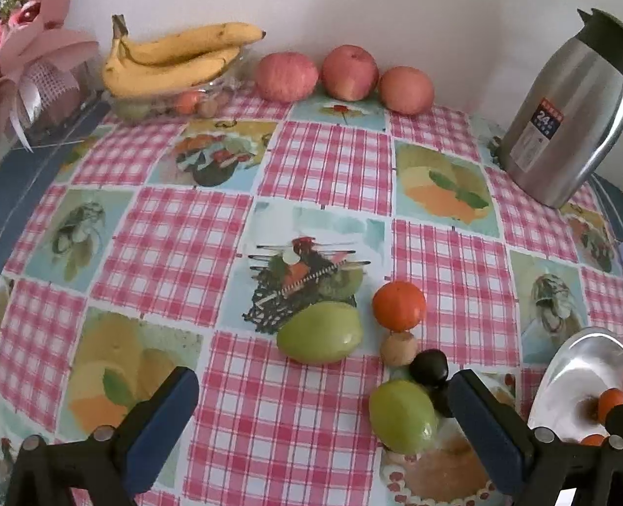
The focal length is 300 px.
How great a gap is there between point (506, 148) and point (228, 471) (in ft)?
1.463

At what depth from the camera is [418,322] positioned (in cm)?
19.1

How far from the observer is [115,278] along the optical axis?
0.216 metres

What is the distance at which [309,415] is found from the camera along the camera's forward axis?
174 mm

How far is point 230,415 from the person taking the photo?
17.1 cm

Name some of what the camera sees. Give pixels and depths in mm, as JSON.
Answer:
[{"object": "desk", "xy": [168, 255], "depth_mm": 231}]

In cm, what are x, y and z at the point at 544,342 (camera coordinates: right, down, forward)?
(21.2, 7.6, 20.4)

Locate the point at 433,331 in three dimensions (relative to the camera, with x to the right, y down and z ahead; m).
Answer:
(0.092, 0.058, 0.208)

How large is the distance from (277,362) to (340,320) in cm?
5.4

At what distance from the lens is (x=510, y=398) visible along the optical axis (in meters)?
0.179

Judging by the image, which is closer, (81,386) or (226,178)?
(81,386)

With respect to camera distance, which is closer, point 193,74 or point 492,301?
point 492,301

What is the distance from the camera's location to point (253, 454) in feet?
0.518

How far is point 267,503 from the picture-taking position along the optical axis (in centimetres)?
14.0

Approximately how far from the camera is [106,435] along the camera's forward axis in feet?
0.188

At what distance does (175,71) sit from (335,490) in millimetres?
428

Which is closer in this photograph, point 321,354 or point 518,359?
point 321,354

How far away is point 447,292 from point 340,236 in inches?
3.94
